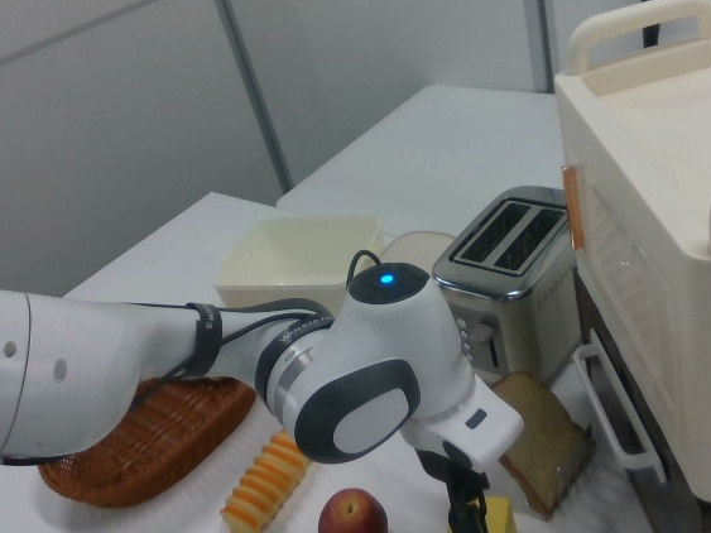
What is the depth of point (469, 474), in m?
0.746
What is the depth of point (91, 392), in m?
0.500
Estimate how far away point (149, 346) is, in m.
0.587
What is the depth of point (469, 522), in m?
0.734
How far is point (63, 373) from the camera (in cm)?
48.8
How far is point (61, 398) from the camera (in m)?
0.487
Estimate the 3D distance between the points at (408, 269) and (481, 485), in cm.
26.0
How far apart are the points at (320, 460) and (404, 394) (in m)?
0.090
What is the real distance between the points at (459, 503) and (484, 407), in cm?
11.7
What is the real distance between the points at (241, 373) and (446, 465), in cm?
21.5
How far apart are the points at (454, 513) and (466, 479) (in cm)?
3.4
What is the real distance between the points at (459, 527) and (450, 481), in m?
0.042
